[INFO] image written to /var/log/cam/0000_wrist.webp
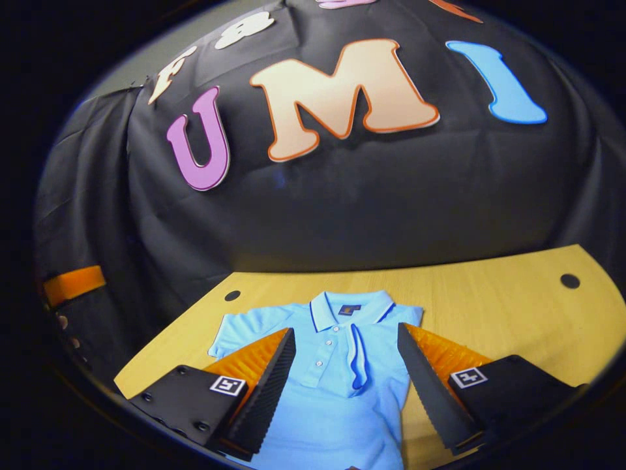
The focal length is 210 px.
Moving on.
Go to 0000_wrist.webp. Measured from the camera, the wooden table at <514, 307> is 20.8cm away.
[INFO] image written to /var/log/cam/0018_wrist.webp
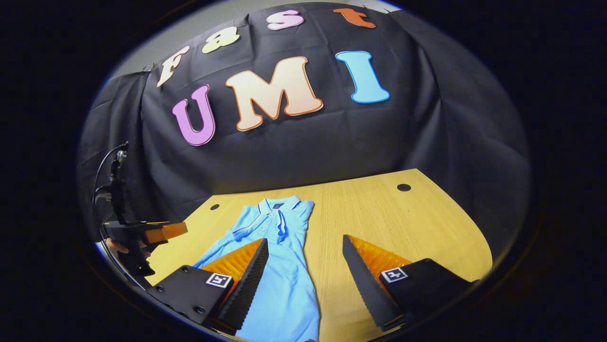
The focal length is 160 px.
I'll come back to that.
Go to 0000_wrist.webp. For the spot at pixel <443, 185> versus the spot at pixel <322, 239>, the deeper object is the spot at pixel <322, 239>.
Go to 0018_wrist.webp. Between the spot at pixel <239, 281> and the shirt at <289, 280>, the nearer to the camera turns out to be the spot at pixel <239, 281>.
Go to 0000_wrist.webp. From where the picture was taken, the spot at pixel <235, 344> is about 34.6cm away.
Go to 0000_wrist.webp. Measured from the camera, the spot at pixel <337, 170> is 39.8cm away.
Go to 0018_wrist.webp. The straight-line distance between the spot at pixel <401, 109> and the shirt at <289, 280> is 75.3cm.
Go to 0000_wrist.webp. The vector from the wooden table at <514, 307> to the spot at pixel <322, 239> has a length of 45.2cm.
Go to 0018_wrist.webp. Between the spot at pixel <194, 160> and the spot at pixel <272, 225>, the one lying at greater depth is the spot at pixel <194, 160>.
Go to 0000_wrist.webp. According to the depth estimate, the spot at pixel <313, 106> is 34.6cm from the camera.
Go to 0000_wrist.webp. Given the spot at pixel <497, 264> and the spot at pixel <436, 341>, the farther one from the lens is the spot at pixel <497, 264>.
